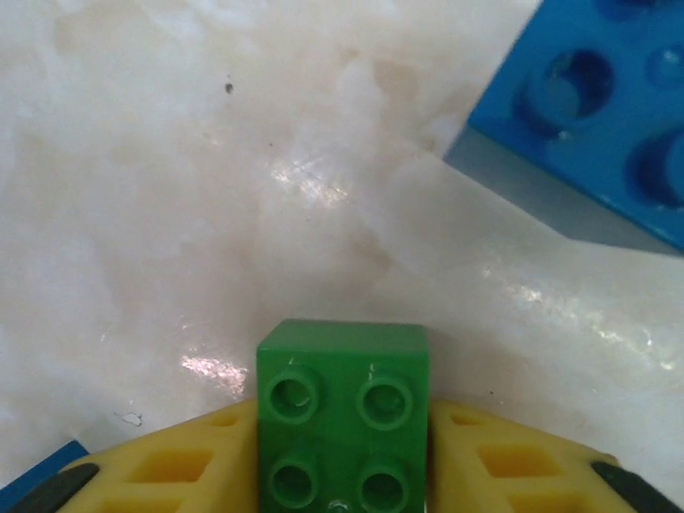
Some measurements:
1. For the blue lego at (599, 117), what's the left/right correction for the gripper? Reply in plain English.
Probably 0.027 m to the right.
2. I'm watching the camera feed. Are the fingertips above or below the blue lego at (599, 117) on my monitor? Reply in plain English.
The fingertips appear below the blue lego at (599, 117) in the photo.
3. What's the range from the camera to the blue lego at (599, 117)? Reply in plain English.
0.046 m, roughly.
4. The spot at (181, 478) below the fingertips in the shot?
Yes.
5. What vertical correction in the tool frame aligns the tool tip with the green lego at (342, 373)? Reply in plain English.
0.021 m up.
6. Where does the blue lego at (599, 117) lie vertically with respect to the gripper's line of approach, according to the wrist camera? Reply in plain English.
Offset is 0.067 m up.
